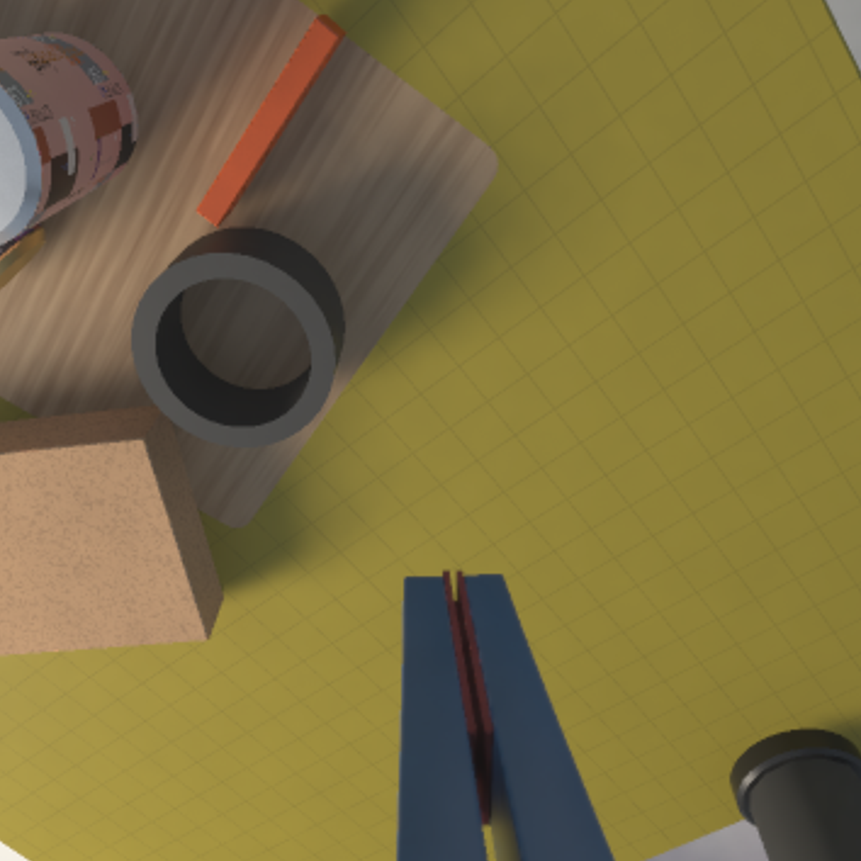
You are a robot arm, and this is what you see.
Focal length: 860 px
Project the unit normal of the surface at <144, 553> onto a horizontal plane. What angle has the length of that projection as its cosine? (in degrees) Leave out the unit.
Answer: 90
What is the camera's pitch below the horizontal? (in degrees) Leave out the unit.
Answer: 64
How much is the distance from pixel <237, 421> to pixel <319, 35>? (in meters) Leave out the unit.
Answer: 0.18
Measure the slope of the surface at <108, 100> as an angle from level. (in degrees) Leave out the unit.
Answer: 90
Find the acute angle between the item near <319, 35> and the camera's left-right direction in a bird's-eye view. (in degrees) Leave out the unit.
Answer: 51
